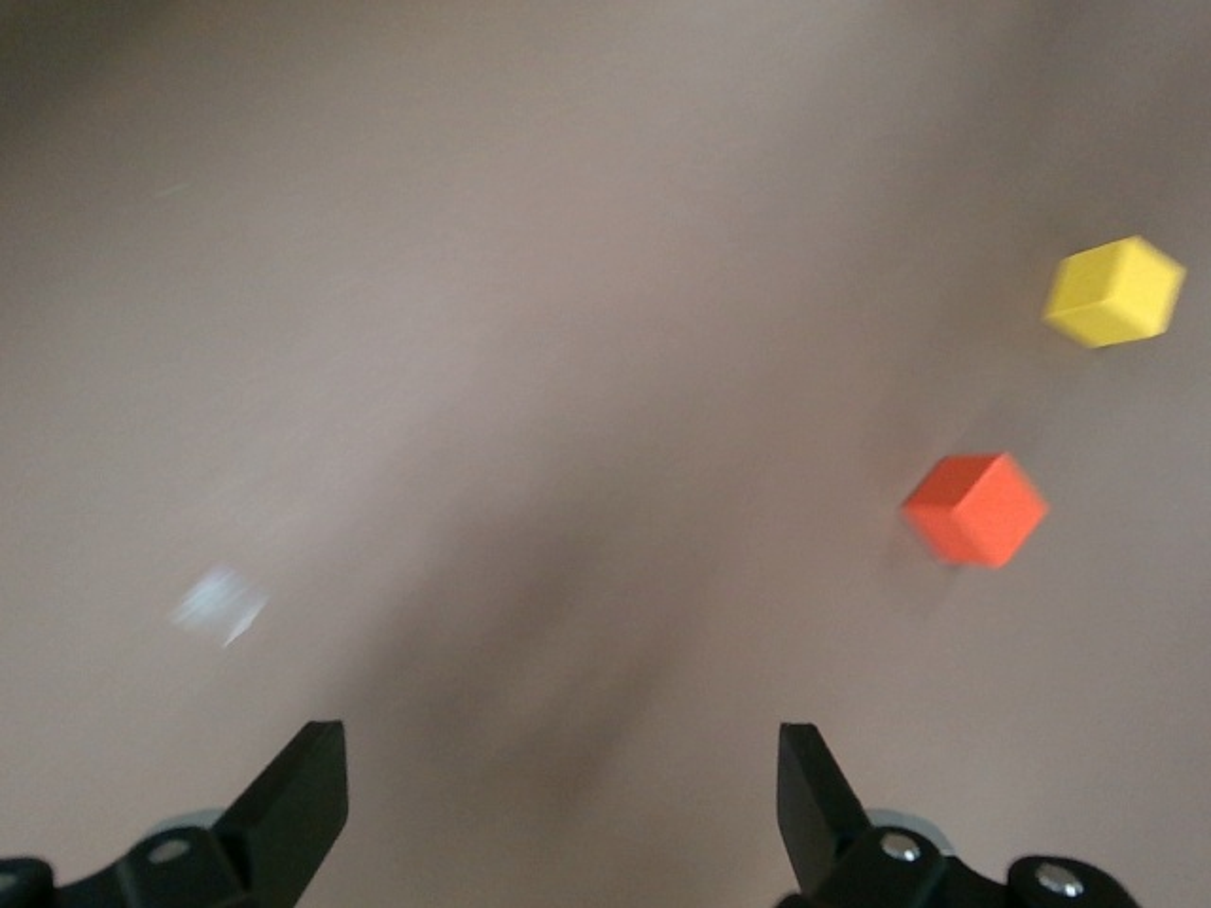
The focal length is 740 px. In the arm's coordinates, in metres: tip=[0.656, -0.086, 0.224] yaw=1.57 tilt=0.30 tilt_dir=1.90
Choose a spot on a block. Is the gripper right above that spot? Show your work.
Block: at (977, 506)
Where the gripper would land: (470, 584)
Error right in the image ≈ 0.292 m
Error up in the image ≈ 0.033 m
Image right, in the arm's axes = (cos(yaw), sin(yaw)) = (cos(1.57), sin(1.57)) = (0.001, 1.000)
Image up, in the arm's axes = (-sin(yaw), cos(yaw)) = (-1.000, 0.001)
Move = error right × image right + error up × image up = 0.292 × (0.001, 1.000) + 0.033 × (-1.000, 0.001) = (-0.033, 0.292) m
New position = tip + move = (0.656, -0.086) + (-0.033, 0.292) = (0.623, 0.206) m
Length of the move = √((-0.033)² + 0.292²) = 0.294 m
Lined up (within 0.02 m)? 0.294 ≥ 0.02, so no
